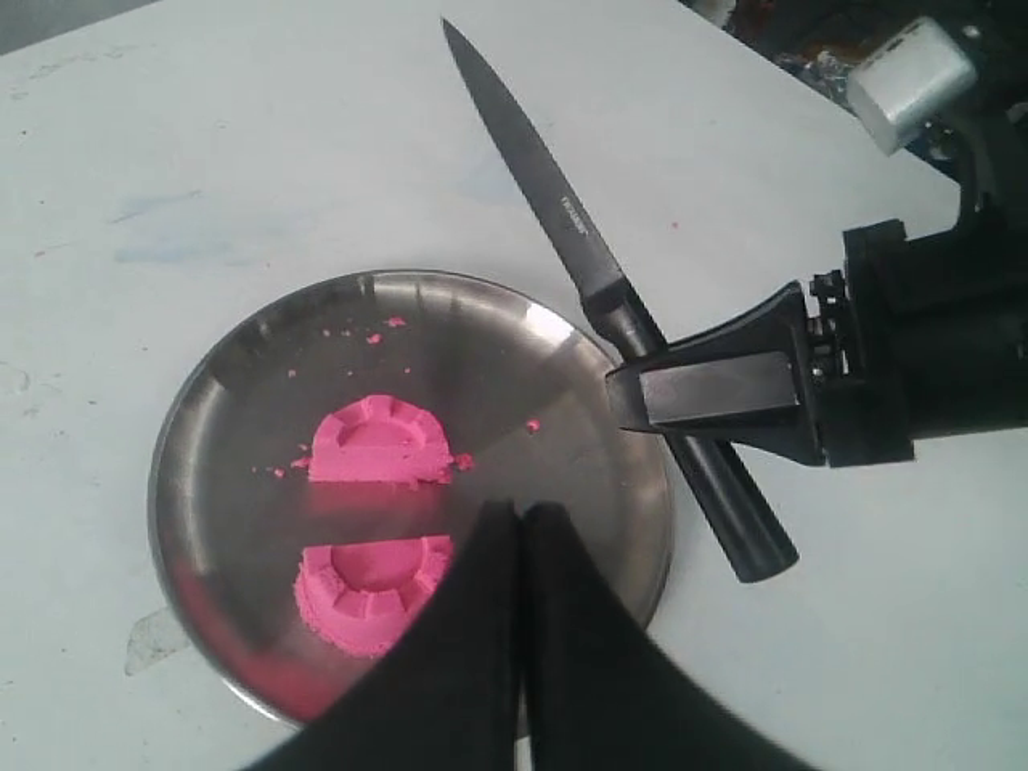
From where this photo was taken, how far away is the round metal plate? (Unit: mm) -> 463 mm
